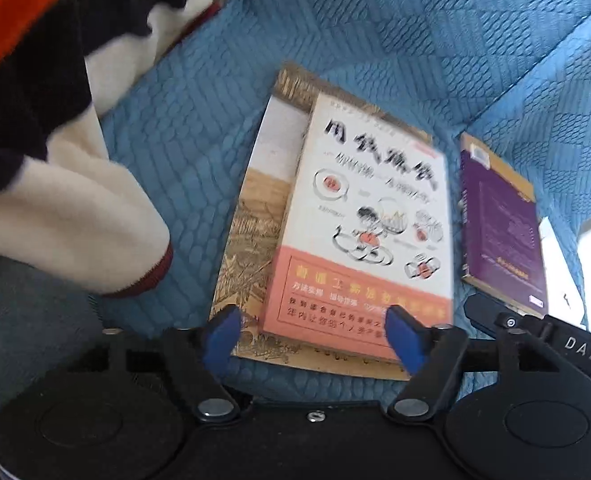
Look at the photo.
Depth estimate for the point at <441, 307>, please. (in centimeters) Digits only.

24.4

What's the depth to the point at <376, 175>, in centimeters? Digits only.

27.1

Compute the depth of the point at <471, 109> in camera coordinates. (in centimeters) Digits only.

37.5

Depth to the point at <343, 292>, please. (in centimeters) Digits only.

21.9

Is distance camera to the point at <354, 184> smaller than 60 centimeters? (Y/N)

Y

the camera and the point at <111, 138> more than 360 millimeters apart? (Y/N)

N

